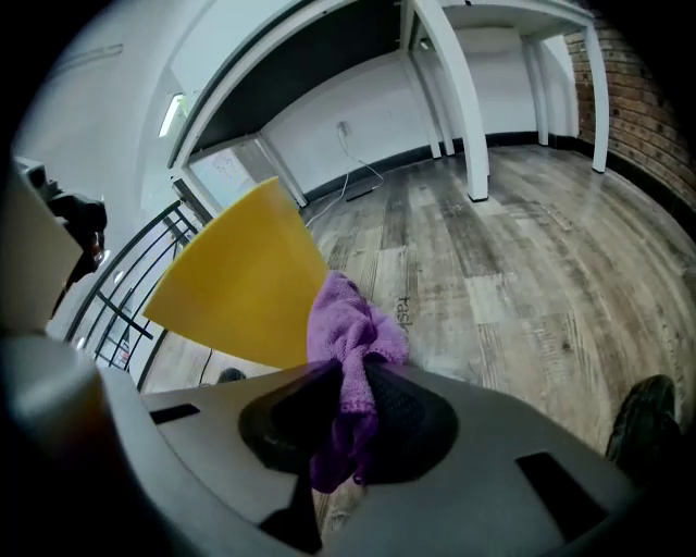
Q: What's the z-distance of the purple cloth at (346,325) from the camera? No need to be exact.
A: 119 mm
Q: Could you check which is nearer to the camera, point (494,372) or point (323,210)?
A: Point (494,372)
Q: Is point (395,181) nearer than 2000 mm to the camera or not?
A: Yes
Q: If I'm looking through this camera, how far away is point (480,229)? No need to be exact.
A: 361 mm
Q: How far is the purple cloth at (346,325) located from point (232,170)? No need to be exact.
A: 1416 mm
